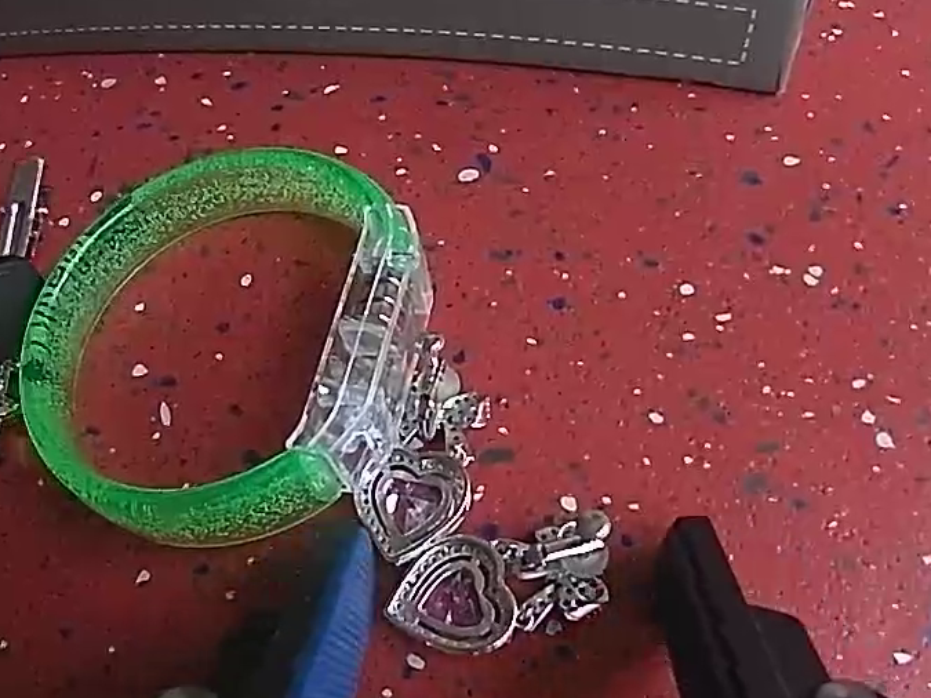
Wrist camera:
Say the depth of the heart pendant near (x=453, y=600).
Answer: 12.2 centimeters
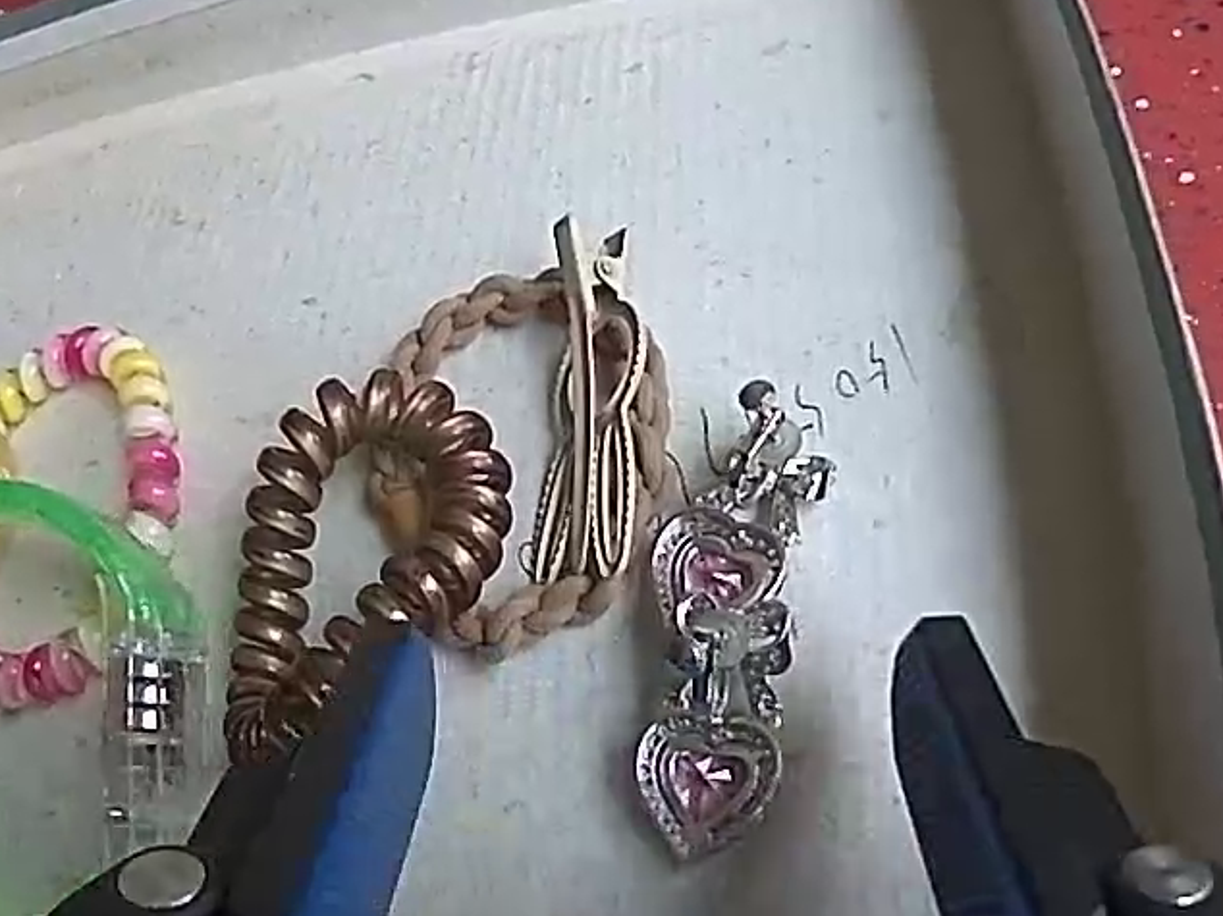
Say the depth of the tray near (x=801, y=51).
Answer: 20.7 centimeters
